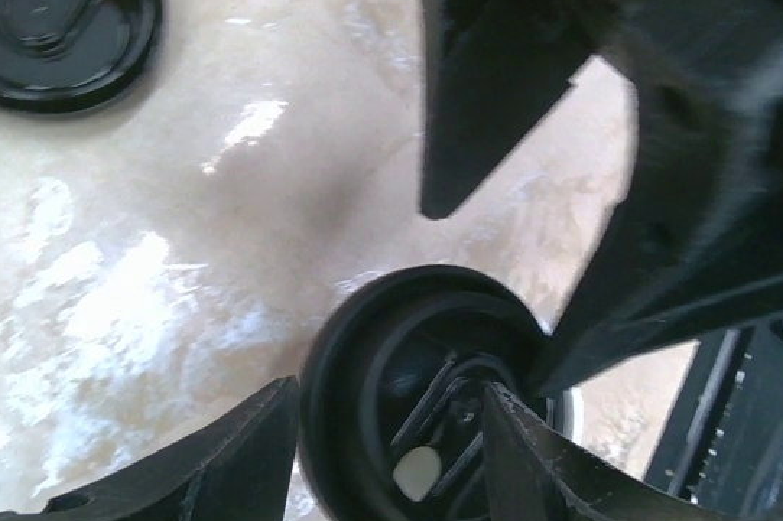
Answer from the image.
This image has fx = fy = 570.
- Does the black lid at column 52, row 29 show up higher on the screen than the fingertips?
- Yes.
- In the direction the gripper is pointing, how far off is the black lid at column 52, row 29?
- 5.5 inches in the pointing direction.
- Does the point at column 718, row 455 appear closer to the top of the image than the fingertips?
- No.
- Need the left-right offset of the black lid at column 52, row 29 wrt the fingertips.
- Something like 5.2 inches left.
